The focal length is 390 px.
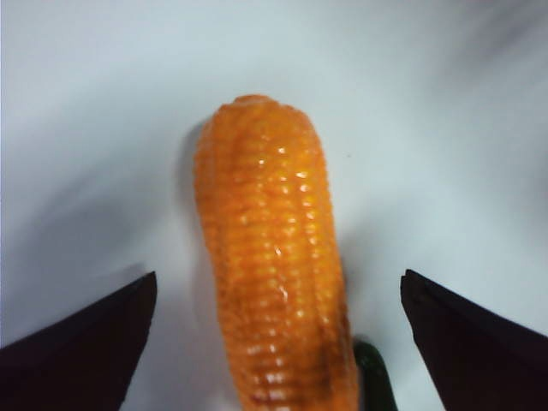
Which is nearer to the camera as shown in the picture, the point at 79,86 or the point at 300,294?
the point at 300,294

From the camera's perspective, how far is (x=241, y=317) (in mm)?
125

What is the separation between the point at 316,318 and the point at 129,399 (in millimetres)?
63

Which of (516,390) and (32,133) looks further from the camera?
(32,133)

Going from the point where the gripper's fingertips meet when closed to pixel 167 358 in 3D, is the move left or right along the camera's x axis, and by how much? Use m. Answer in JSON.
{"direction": "left", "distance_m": 0.028}

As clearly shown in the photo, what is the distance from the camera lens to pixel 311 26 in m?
0.195

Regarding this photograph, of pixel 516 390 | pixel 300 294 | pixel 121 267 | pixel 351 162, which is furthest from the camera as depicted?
pixel 351 162

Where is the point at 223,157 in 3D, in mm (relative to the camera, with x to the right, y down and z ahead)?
(-20, -17, 134)

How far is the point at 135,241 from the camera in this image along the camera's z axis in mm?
166

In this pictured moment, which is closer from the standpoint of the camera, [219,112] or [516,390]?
[516,390]

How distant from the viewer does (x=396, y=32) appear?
0.659ft

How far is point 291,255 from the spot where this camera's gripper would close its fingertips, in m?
0.013

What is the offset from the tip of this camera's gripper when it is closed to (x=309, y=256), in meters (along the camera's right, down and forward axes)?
(0.010, -0.010, -0.004)

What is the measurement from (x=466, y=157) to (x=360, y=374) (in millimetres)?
115

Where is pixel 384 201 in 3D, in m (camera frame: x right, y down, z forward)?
(0.049, -0.002, 0.184)

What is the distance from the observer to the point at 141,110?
7.02 inches

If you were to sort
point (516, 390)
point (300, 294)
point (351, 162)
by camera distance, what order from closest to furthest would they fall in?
point (516, 390)
point (300, 294)
point (351, 162)

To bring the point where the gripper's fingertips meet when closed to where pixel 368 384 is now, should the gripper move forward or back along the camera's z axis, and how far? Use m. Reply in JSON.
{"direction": "forward", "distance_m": 0.027}

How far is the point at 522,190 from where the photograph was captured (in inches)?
7.65

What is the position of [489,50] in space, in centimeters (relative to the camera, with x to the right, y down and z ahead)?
(11.0, -8.2, 20.6)

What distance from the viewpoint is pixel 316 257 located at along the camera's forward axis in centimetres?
12.9

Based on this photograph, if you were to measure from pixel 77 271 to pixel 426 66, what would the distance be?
0.622ft

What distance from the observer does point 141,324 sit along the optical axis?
0.093 m

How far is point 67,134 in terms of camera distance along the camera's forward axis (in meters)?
0.171

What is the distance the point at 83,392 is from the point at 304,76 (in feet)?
0.533

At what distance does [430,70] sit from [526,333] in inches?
6.04

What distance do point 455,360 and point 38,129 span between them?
179 mm
